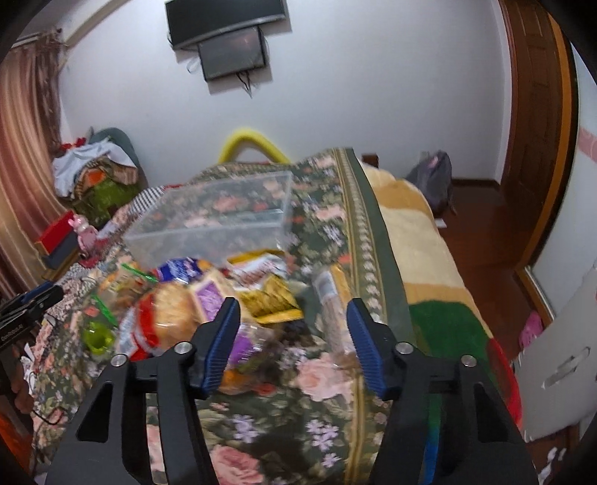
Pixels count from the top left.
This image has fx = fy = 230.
Input: Depth order question: does the surface at column 103, row 178 come after the surface at column 446, row 150 going away from the camera?
Output: no
Input: Quick check: how far is the surface at column 103, row 178 from the surface at column 287, row 182, in inches? Roughly is fine. Number only.
Output: 62
Input: Tell me the distance from the viewpoint to the surface at column 344, row 244. Measure in inches. Roughly is fine. Number only.
Output: 13
Input: how far is it the surface at column 419, row 114 to the surface at column 344, row 244
Measure in inches. Roughly is fine. Number only.
Output: 58
Input: I'd like the distance from the camera to the surface at column 212, row 244. Measure in inches. Roughly is fine. Number only.
Output: 11
